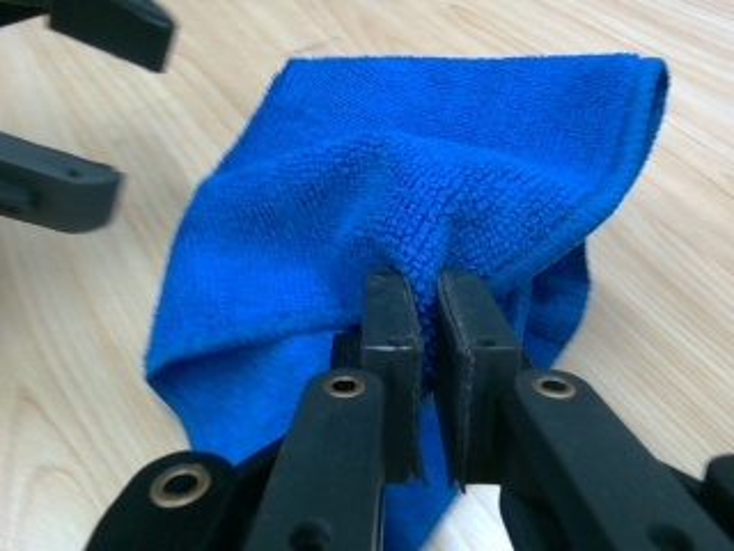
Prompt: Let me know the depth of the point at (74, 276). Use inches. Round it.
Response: about 8 inches

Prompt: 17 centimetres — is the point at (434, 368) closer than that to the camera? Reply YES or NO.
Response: YES

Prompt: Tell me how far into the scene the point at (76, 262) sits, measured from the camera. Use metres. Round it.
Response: about 0.20 metres

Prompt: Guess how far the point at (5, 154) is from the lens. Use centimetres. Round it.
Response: about 12 centimetres

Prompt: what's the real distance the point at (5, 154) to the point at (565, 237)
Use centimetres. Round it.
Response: about 13 centimetres

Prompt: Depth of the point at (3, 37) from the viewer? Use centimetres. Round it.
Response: about 32 centimetres

